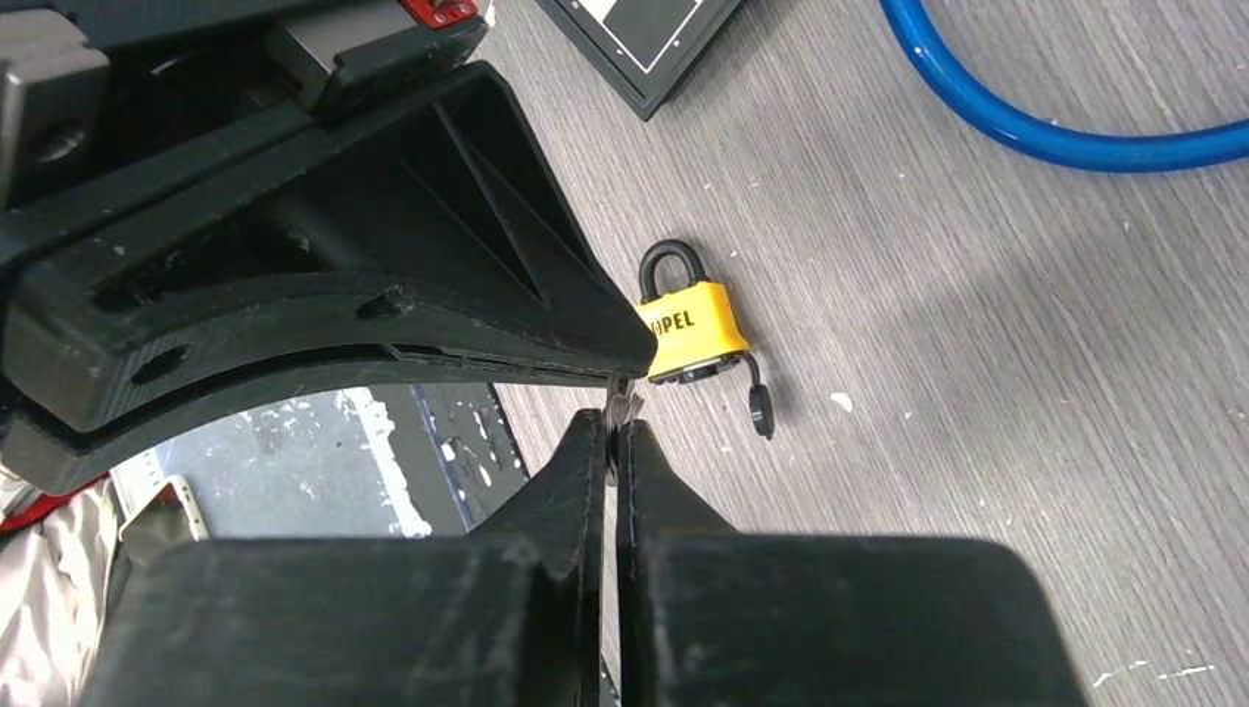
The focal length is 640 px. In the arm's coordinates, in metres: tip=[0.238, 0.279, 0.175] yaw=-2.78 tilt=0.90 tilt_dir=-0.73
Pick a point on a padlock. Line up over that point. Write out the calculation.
Padlock: pixel (687, 315)
Spot straight below the gripper: (803, 357)
Gap right in the image ≈ -0.045 m
Gap up in the image ≈ 0.018 m
Image right, in the arm's axes = (cos(yaw), sin(yaw)) = (cos(-2.78), sin(-2.78)) = (-0.935, -0.354)
Image up, in the arm's axes = (-sin(yaw), cos(yaw)) = (0.354, -0.935)
Move = gap right × image right + gap up × image up = -0.045 × (-0.935, -0.354) + 0.018 × (0.354, -0.935) = (0.048, -0.001) m
Goal = tip + move = (0.238, 0.279) + (0.048, -0.001) = (0.286, 0.278) m
Length of the move = √(0.048² + (-0.001)²) = 0.048 m
Lined up already (within 0.02 m)? 0.048 ≥ 0.02, so no
